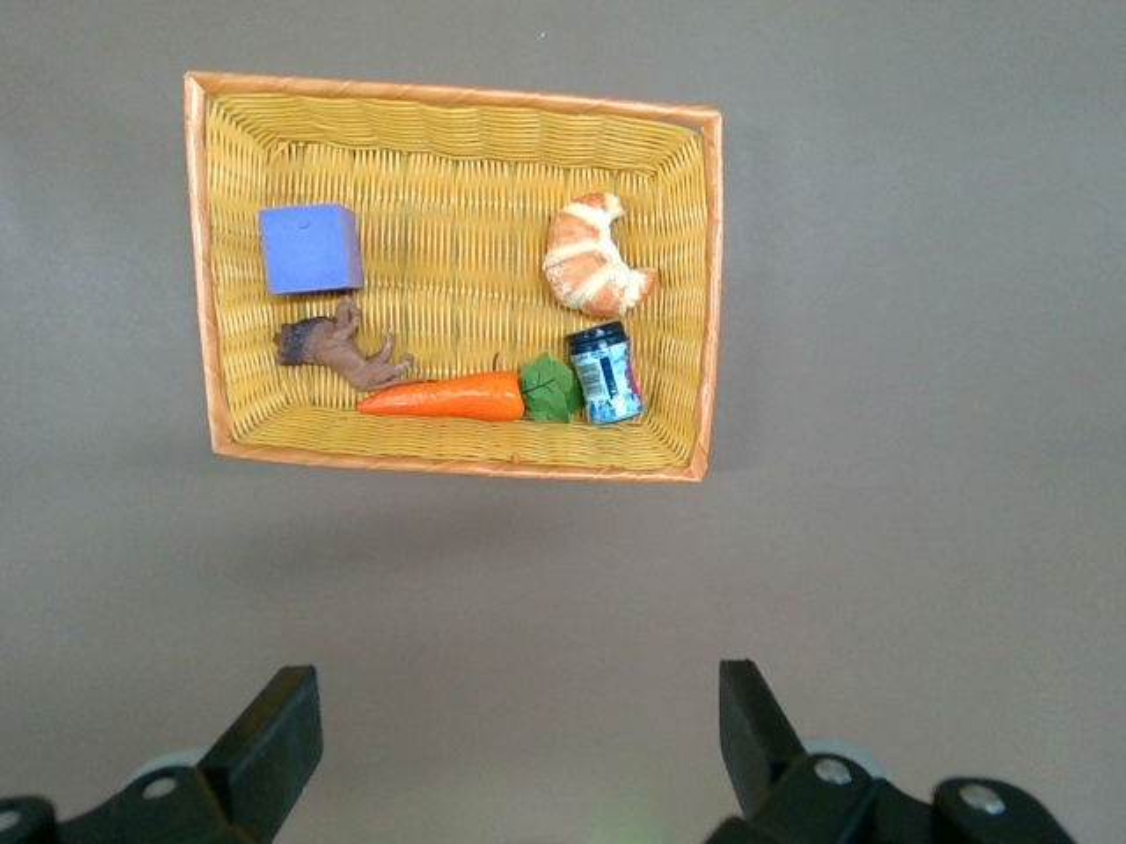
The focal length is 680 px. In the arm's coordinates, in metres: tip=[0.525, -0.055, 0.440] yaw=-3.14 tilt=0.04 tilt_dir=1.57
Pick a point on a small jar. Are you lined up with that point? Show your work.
Small jar: pixel (600, 350)
Where the gripper would land: (549, 419)
Error right in the picture ≈ 0.042 m
Error up in the picture ≈ 0.057 m
Picture right, in the arm's axes = (cos(yaw), sin(yaw)) = (cos(-3.14), sin(-3.14)) = (-1.000, -0.002)
Picture up, in the arm's axes = (-sin(yaw), cos(yaw)) = (0.002, -1.000)
Move = error right × picture right + error up × picture up = 0.042 × (-1.000, -0.002) + 0.057 × (0.002, -1.000) = (-0.042, -0.057) m
Goal = tip + move = (0.525, -0.055) + (-0.042, -0.057) = (0.483, -0.112) m
Distance to move = √((-0.042)² + (-0.057)²) = 0.071 m
Lined up (within 0.02 m)? 0.071 ≥ 0.02, so no
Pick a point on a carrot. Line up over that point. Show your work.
Carrot: pixel (486, 396)
Where the gripper would land: (549, 419)
Error right in the picture ≈ -0.050 m
Error up in the picture ≈ 0.021 m
Picture right, in the arm's axes = (cos(yaw), sin(yaw)) = (cos(-3.14), sin(-3.14)) = (-1.000, -0.002)
Picture up, in the arm's axes = (-sin(yaw), cos(yaw)) = (0.002, -1.000)
Move = error right × picture right + error up × picture up = -0.050 × (-1.000, -0.002) + 0.021 × (0.002, -1.000) = (0.050, -0.021) m
Goal = tip + move = (0.525, -0.055) + (0.050, -0.021) = (0.575, -0.076) m
Distance to move = √(0.050² + (-0.021)²) = 0.054 m
Lined up already (within 0.02 m)? 0.054 ≥ 0.02, so no
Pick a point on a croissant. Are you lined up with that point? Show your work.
Croissant: pixel (588, 273)
Where the gripper would land: (549, 419)
Error right in the picture ≈ 0.033 m
Error up in the picture ≈ 0.118 m
Picture right, in the arm's axes = (cos(yaw), sin(yaw)) = (cos(-3.14), sin(-3.14)) = (-1.000, -0.002)
Picture up, in the arm's axes = (-sin(yaw), cos(yaw)) = (0.002, -1.000)
Move = error right × picture right + error up × picture up = 0.033 × (-1.000, -0.002) + 0.118 × (0.002, -1.000) = (-0.033, -0.118) m
Goal = tip + move = (0.525, -0.055) + (-0.033, -0.118) = (0.492, -0.173) m
Distance to move = √((-0.033)² + (-0.118)²) = 0.123 m
Lined up (within 0.02 m)? 0.123 ≥ 0.02, so no
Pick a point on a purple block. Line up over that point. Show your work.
Purple block: pixel (310, 245)
Where the gripper would land: (549, 419)
Error right in the picture ≈ -0.175 m
Error up in the picture ≈ 0.140 m
Picture right, in the arm's axes = (cos(yaw), sin(yaw)) = (cos(-3.14), sin(-3.14)) = (-1.000, -0.002)
Picture up, in the arm's axes = (-sin(yaw), cos(yaw)) = (0.002, -1.000)
Move = error right × picture right + error up × picture up = -0.175 × (-1.000, -0.002) + 0.140 × (0.002, -1.000) = (0.175, -0.140) m
Goal = tip + move = (0.525, -0.055) + (0.175, -0.140) = (0.700, -0.195) m
Distance to move = √(0.175² + (-0.140)²) = 0.224 m
Lined up already (within 0.02 m)? 0.224 ≥ 0.02, so no
